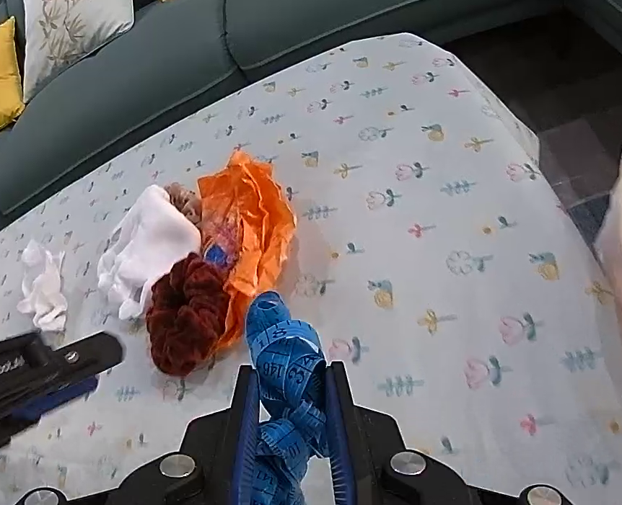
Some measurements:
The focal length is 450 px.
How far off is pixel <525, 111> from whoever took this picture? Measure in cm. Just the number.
85.8
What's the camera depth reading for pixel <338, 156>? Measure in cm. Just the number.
33.8
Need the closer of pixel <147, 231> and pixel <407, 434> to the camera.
pixel <407, 434>
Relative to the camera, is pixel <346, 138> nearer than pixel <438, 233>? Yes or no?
no
